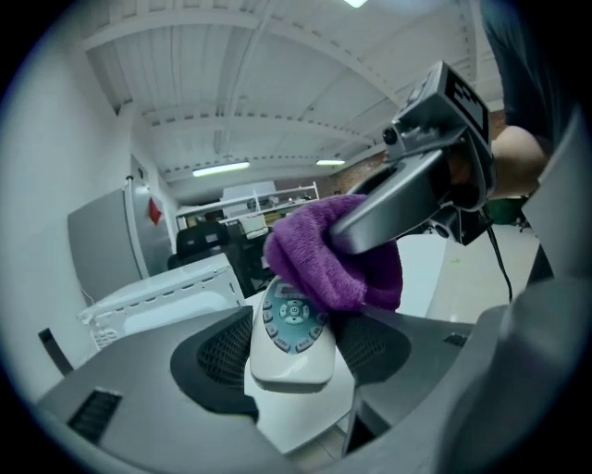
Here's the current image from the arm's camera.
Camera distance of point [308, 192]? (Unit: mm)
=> It's about 4633 mm away.
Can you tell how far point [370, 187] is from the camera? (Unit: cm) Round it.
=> 12 cm from the camera.
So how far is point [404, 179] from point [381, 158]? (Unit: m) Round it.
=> Roughly 5.25 m in a straight line.
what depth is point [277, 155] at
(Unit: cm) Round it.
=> Maybe 376 cm.
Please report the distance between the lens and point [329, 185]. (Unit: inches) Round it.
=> I'd estimate 214 in.
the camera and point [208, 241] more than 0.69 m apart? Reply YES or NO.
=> YES
